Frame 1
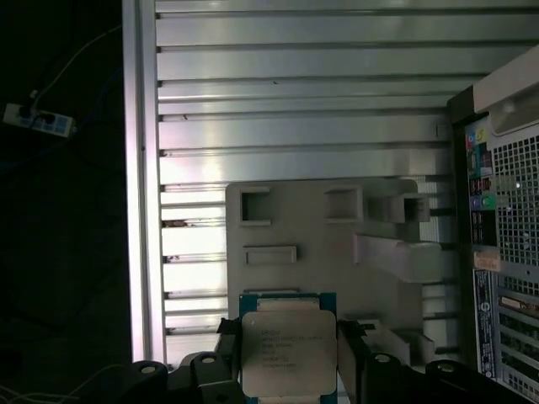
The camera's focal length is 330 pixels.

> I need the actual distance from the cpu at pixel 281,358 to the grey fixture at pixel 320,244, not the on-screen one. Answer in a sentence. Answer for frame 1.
Measured point to point, the cpu at pixel 281,358 and the grey fixture at pixel 320,244 are 0.233 metres apart.
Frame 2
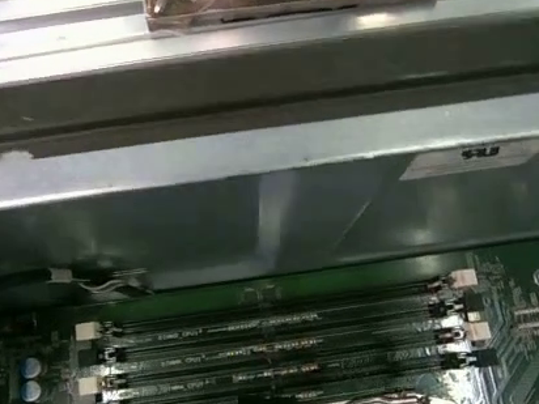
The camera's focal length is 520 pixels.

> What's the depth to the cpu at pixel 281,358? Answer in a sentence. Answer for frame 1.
The cpu at pixel 281,358 lies at roughly 0.143 metres from the camera.
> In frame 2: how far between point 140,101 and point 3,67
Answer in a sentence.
The segment joining point 140,101 and point 3,67 has a length of 0.235 metres.
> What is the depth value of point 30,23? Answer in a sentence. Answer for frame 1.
Point 30,23 sits 1.184 metres from the camera.
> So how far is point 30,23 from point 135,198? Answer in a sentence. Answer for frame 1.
From point 30,23 to point 135,198 it is 1.263 metres.
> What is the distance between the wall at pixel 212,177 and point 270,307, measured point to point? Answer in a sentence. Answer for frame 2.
Measured point to point, the wall at pixel 212,177 and point 270,307 are 0.151 metres apart.
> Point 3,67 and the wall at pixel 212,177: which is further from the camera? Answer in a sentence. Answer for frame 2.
Of point 3,67 and the wall at pixel 212,177, the one with the larger depth is point 3,67.
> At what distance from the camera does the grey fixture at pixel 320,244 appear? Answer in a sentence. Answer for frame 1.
The distance from the camera to the grey fixture at pixel 320,244 is 0.369 metres.
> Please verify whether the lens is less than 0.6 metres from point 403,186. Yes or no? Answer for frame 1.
Yes
